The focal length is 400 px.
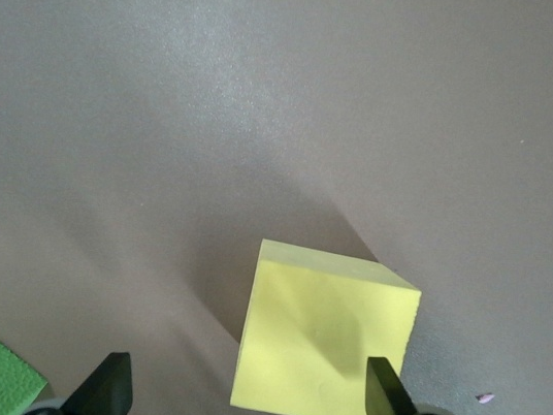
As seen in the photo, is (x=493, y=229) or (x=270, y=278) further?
(x=493, y=229)

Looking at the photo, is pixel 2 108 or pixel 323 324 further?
pixel 2 108

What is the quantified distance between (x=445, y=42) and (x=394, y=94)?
0.118 feet

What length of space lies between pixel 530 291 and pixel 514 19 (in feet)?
0.46

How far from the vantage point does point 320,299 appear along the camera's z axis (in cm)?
15.2

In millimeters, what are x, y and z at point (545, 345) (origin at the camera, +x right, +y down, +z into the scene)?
(147, 75, 213)

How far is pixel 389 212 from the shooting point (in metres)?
0.21

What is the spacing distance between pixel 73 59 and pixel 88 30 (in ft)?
0.05

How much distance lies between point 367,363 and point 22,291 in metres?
0.18

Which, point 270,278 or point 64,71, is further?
point 64,71

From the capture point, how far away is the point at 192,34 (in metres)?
0.20

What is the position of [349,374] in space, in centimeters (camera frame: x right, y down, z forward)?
(2.8, 6.5, 15.3)

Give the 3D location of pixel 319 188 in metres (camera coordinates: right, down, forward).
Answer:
(0.022, -0.010, 0.209)

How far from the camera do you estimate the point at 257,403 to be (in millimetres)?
153

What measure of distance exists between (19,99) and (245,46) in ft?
0.39

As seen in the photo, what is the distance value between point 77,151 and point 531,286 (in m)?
0.25

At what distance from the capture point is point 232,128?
0.681ft

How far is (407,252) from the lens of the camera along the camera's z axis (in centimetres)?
21.1

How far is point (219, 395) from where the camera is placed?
214mm

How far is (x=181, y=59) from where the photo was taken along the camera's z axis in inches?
8.10

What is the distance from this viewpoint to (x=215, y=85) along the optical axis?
8.13 inches
